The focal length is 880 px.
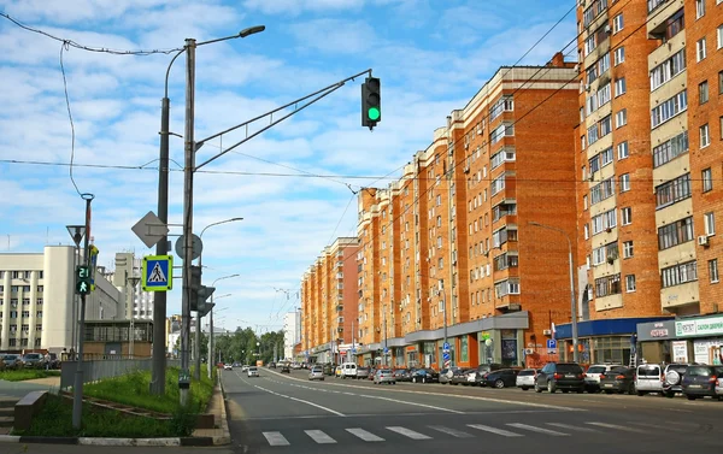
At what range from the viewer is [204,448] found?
623 inches

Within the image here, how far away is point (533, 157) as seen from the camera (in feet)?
245

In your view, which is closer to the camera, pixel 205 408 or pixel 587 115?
pixel 205 408

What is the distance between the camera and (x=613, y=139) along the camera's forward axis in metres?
57.7

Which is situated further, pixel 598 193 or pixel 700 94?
pixel 598 193

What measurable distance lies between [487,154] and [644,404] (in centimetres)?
4983

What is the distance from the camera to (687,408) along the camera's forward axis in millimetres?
27578

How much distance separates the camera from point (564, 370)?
46781 millimetres

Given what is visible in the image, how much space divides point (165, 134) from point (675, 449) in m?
14.1

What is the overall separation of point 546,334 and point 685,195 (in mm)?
27397

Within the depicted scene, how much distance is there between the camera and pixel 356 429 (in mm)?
20250

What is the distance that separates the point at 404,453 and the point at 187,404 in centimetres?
551

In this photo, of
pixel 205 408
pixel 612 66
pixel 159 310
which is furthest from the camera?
pixel 612 66

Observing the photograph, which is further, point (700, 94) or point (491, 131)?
point (491, 131)

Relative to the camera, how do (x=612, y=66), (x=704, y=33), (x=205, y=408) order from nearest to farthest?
(x=205, y=408), (x=704, y=33), (x=612, y=66)

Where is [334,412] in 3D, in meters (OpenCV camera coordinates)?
(-0.83, 5.70, 27.16)

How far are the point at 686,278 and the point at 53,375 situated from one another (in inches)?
1337

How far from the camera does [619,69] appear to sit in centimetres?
5681

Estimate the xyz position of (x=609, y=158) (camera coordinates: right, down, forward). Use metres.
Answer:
(16.60, -4.60, 59.28)

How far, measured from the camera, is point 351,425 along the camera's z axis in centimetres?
2145

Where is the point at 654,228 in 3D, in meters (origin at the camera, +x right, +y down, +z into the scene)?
(18.22, 0.07, 54.91)

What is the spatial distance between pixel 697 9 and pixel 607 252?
18.0 metres

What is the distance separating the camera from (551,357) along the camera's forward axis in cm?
7438
